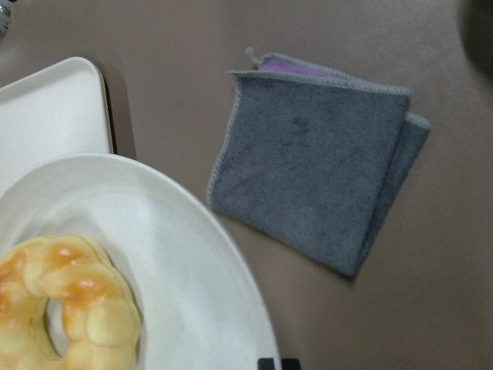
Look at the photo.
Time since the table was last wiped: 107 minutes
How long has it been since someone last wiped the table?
It has been 107 minutes since the table was last wiped.
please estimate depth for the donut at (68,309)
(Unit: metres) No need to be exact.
0.18
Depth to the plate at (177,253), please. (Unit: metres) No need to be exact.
0.17
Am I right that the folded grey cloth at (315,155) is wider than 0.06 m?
yes
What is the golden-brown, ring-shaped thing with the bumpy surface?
A donut, possibly a toy one
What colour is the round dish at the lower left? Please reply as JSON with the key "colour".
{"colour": "white"}
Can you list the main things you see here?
Folded cloth, donut, round white dish, white tray
